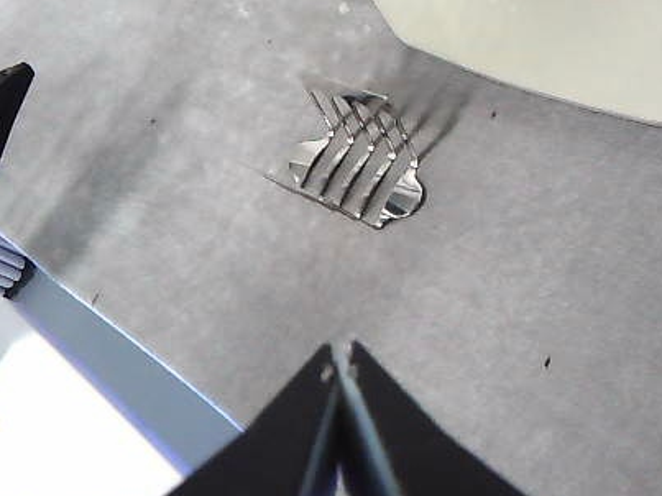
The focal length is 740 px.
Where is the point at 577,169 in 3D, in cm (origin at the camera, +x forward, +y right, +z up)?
(43.1, 14.5, 4.6)

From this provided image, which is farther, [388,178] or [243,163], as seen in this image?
[243,163]

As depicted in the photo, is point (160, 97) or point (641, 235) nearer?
point (641, 235)

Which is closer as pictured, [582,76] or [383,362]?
[582,76]

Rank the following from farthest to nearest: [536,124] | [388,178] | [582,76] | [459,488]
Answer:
1. [388,178]
2. [536,124]
3. [582,76]
4. [459,488]

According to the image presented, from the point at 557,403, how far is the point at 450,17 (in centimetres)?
22.0

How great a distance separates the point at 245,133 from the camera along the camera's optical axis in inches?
22.30

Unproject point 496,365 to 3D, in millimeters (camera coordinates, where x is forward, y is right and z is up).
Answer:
(411, 92, -65)

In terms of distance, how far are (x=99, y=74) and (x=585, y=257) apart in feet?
1.55

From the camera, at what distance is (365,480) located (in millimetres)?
101

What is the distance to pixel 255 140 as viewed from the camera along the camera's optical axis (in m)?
0.56

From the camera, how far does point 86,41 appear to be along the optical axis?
2.320 ft

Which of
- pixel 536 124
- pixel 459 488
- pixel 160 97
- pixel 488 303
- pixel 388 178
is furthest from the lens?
pixel 160 97

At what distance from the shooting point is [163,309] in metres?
0.54

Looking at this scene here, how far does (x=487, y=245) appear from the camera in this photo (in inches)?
17.34

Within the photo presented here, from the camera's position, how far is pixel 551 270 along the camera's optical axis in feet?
1.37

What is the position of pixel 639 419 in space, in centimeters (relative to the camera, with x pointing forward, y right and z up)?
(36.8, 15.2, -8.5)

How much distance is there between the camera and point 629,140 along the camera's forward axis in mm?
424

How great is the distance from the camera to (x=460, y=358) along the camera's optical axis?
42.2 centimetres

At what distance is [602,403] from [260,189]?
0.28 metres

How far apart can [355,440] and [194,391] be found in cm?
41.0

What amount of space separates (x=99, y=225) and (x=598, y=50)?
408mm

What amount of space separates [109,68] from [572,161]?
1.432 ft
